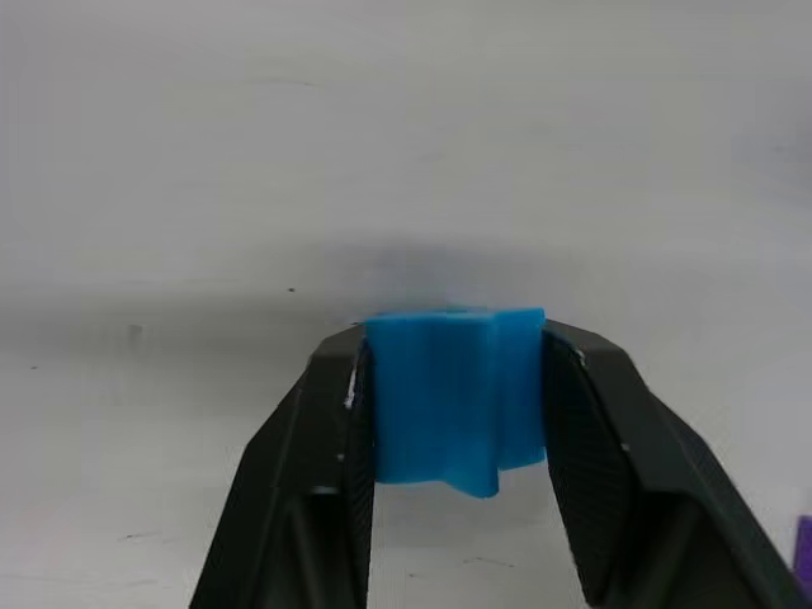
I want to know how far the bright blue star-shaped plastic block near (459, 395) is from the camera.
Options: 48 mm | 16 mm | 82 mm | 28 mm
82 mm
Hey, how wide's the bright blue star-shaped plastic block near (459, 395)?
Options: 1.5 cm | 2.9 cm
2.9 cm
